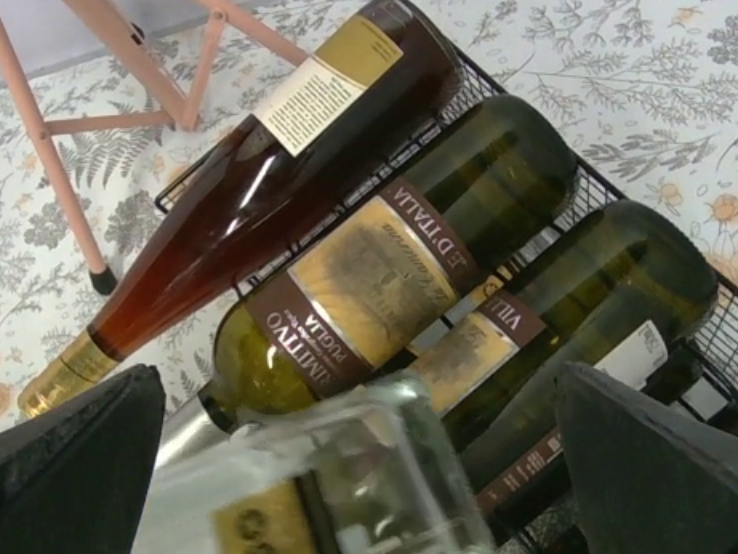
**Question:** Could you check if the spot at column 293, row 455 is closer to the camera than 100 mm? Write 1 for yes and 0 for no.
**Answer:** 0

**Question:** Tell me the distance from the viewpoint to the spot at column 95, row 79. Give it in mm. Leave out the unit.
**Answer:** 710

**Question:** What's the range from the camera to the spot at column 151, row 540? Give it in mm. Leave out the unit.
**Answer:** 212

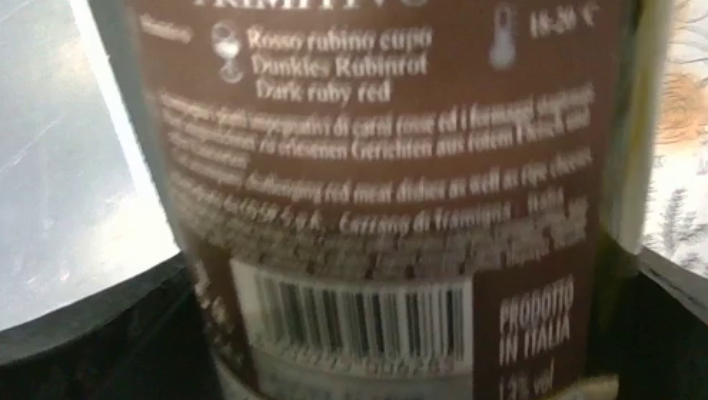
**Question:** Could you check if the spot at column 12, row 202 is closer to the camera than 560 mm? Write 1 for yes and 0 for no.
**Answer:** 1

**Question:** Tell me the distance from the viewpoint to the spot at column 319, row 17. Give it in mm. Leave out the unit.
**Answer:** 60

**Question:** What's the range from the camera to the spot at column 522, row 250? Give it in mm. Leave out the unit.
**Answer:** 72

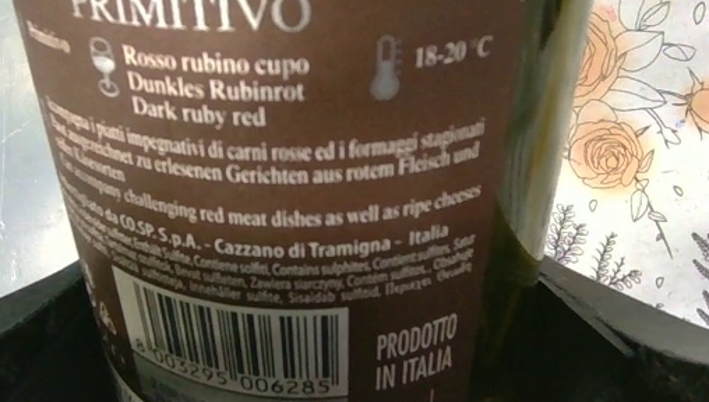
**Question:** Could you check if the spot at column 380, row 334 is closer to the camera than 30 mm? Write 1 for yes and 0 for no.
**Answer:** 0

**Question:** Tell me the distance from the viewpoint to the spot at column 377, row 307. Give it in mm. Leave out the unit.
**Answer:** 68

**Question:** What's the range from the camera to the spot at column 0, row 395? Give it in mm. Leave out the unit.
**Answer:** 70

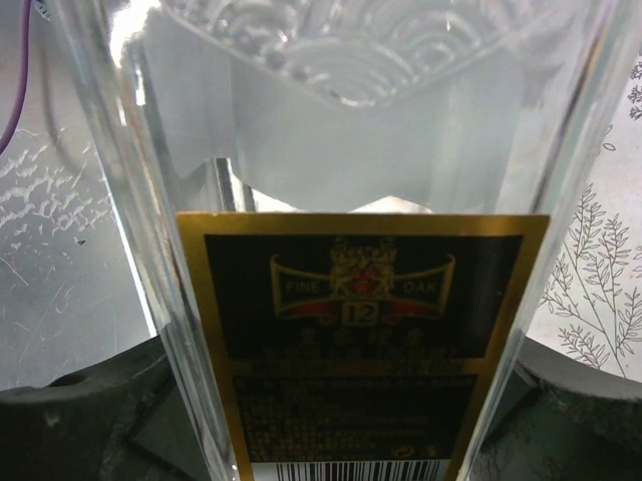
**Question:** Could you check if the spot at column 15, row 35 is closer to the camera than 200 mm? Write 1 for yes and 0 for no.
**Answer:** 0

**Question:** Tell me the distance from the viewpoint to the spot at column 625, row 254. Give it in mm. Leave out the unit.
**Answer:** 246

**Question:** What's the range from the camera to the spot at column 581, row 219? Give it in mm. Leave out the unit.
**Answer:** 255

